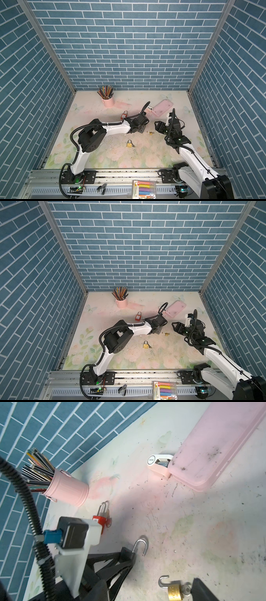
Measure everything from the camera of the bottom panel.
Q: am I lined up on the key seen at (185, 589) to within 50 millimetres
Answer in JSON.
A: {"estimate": false}
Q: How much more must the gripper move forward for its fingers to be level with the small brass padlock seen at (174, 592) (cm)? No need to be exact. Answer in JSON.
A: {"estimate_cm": 7}
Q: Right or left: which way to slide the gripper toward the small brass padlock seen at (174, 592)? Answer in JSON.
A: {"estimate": "right"}
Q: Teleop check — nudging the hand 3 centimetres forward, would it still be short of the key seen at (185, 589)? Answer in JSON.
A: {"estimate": true}
